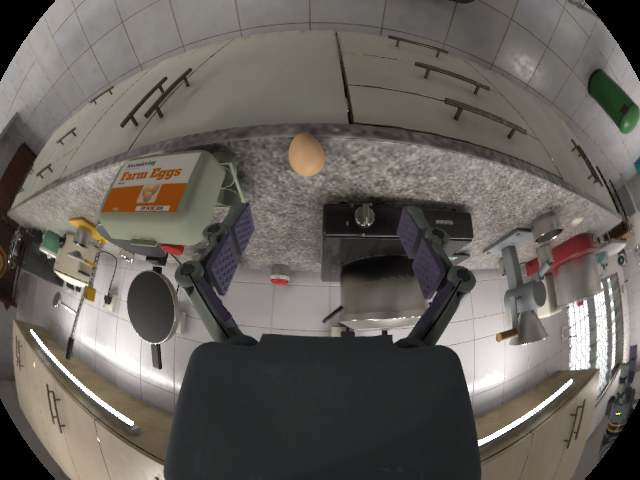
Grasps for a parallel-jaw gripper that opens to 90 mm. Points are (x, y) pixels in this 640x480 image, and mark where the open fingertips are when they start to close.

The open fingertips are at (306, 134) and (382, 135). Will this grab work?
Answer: No

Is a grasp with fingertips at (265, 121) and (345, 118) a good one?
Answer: No

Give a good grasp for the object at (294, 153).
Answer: [[281, 145], [334, 149]]

